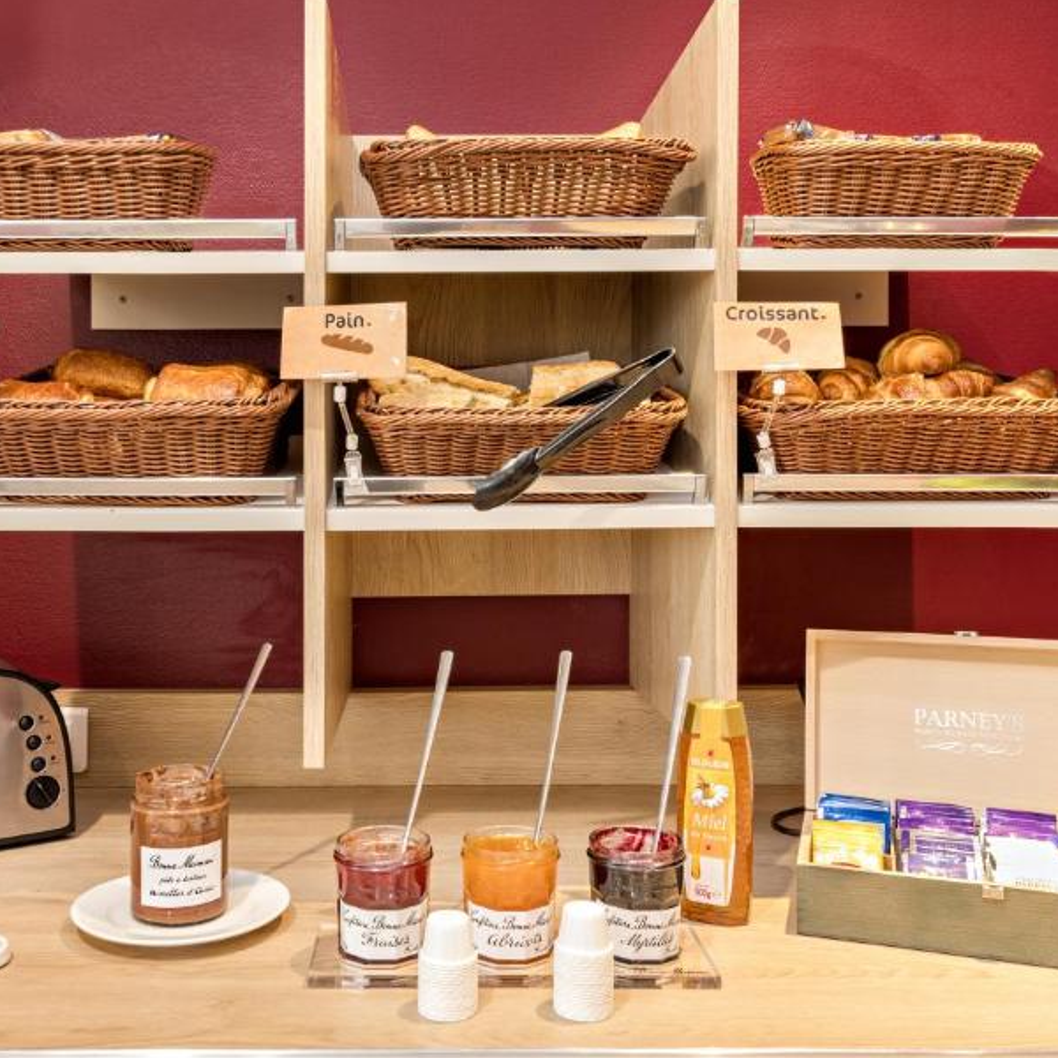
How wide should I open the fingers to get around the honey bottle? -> approximately 0.06 m
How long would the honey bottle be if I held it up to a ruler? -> approximately 0.19 m
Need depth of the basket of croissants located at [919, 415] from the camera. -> approximately 1.53 m
